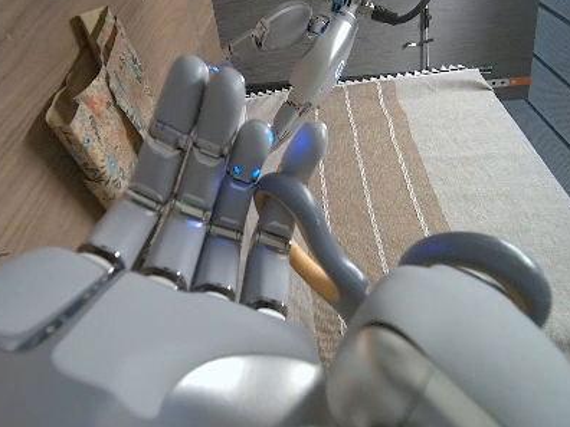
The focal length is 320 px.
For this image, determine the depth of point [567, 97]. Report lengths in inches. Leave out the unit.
70.5
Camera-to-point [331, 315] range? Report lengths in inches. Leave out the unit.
25.2
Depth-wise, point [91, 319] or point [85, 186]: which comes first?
point [91, 319]
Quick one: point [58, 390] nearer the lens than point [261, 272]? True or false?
True.
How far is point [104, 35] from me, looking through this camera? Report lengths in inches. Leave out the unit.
13.3
